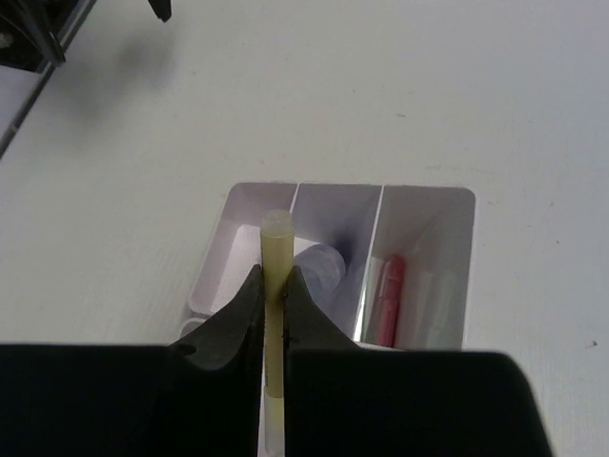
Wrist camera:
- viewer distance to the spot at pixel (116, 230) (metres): 0.335
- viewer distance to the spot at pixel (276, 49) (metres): 0.427
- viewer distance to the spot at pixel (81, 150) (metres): 0.361
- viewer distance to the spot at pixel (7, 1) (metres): 0.239
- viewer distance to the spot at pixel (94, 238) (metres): 0.331
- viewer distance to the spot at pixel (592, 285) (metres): 0.352
